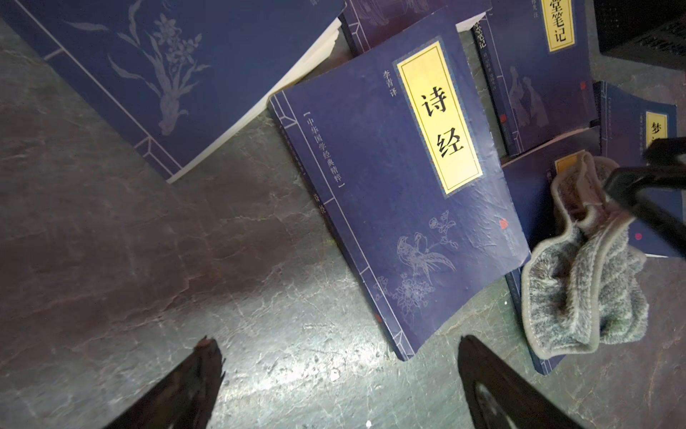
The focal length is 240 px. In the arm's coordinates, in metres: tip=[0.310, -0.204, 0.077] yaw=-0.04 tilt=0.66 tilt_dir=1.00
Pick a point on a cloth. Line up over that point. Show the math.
Cloth: pixel (584, 304)
Where the gripper would land: (303, 304)
Offset right in the picture: about 0.221 m
Offset up in the picture: about -0.011 m
Picture right, in the arm's axes = (cos(yaw), sin(yaw)) = (cos(-0.04), sin(-0.04)) = (0.999, -0.040)
Picture up, in the arm's axes = (-sin(yaw), cos(yaw)) = (0.040, 0.999)
Move = offset right * picture right + offset up * picture up = 0.221 * (0.999, -0.040) + (-0.011) * (0.040, 0.999) = (0.220, -0.020) m
Target = tip + move = (0.310, -0.204) + (0.220, -0.020) = (0.530, -0.224) m
Distance to move = sqrt(0.220^2 + (-0.020)^2) = 0.221 m
Lined up before moving (within 0.02 m)? 0.221 >= 0.02, so no
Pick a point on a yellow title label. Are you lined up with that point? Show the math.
Yellow title label: pixel (425, 76)
Where the gripper would land: (303, 304)
Offset right in the picture: about 0.076 m
Offset up in the picture: about 0.144 m
Picture right, in the arm's axes = (cos(yaw), sin(yaw)) = (cos(-0.04), sin(-0.04)) = (0.999, -0.040)
Picture up, in the arm's axes = (-sin(yaw), cos(yaw)) = (0.040, 0.999)
Move = offset right * picture right + offset up * picture up = 0.076 * (0.999, -0.040) + 0.144 * (0.040, 0.999) = (0.082, 0.141) m
Target = tip + move = (0.310, -0.204) + (0.082, 0.141) = (0.392, -0.063) m
Distance to move = sqrt(0.082^2 + 0.141^2) = 0.163 m
Lined up (within 0.02 m)? 0.163 >= 0.02, so no
